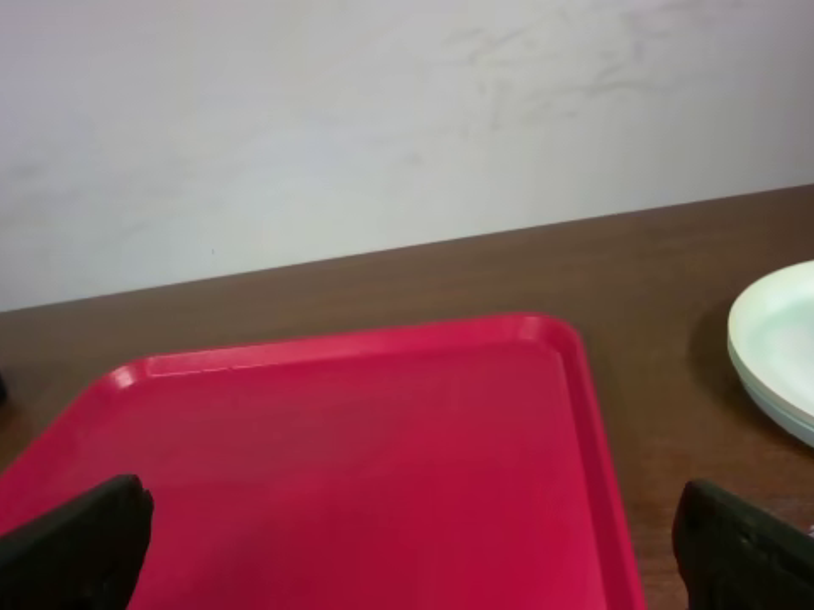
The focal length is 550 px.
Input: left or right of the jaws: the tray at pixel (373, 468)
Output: left
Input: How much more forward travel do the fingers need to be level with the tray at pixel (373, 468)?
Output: 195 mm
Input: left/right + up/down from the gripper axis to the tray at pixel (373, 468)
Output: 23 mm to the left; 163 mm down
